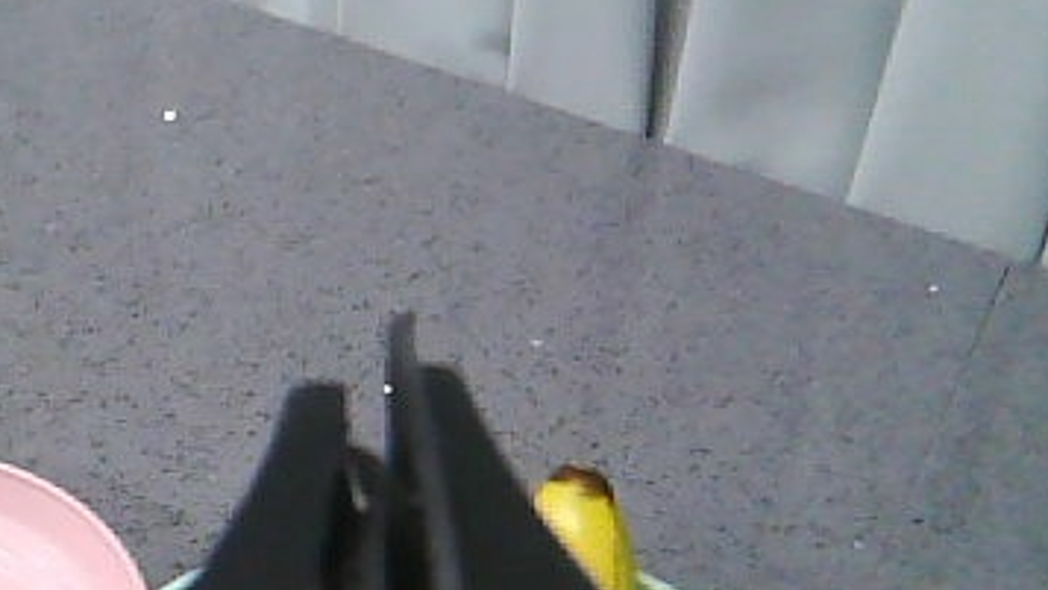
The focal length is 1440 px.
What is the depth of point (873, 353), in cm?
62.9
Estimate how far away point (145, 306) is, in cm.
63.1
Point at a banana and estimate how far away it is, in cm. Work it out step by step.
Pixel: (573, 500)
Edge pixels: (552, 473), (636, 575)
Apparent span = sqrt((636 - 552)^2 + (575 - 473)^2) = 132 px
Actual span: about 3.2 cm
Distance = focal length * actual span / apparent span = 1440 * 3.2 / 132 = 34.9 cm
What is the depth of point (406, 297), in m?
0.65
